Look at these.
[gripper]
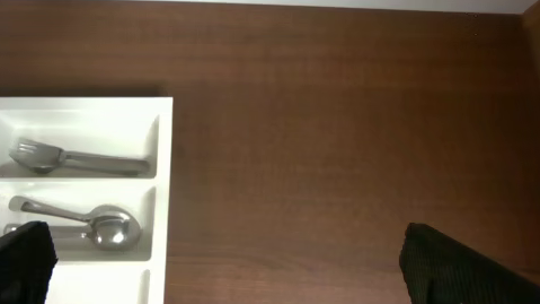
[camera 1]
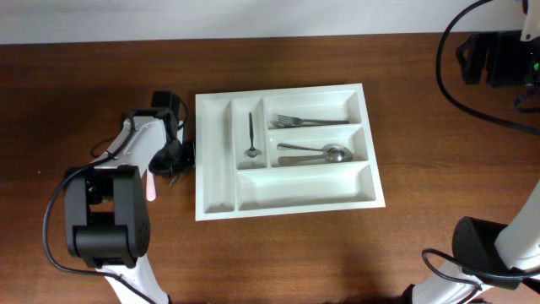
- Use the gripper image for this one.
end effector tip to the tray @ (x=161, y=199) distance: 0.394 meters
